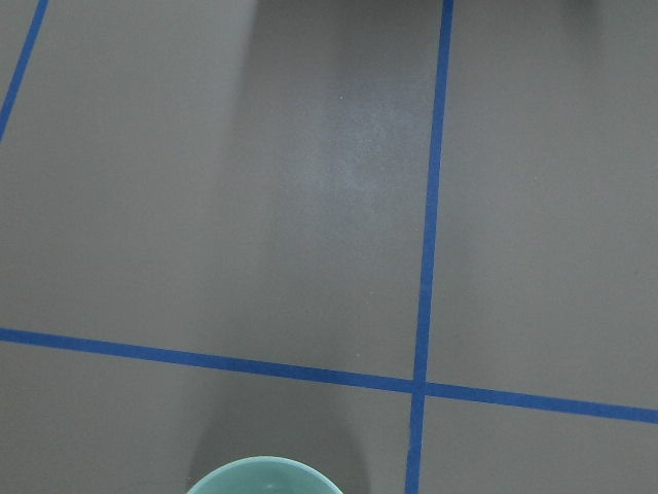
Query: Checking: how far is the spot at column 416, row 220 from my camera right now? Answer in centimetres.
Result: It's about 40.9 centimetres away.
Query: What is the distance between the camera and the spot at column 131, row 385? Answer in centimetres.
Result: Depth: 37.9 centimetres.
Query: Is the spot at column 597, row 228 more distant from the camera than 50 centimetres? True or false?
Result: false
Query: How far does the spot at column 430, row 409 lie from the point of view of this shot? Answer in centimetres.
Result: It's 37.0 centimetres away.
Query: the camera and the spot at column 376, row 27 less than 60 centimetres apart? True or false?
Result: true
